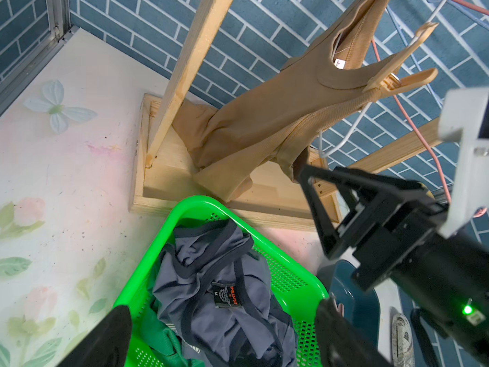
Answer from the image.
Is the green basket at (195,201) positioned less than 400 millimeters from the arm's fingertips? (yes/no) yes
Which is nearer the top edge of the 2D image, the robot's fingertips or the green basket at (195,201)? the green basket at (195,201)
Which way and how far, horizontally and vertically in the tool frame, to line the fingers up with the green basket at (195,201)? left: 45 millimeters; down: 131 millimeters
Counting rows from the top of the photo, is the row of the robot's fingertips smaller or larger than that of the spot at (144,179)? larger
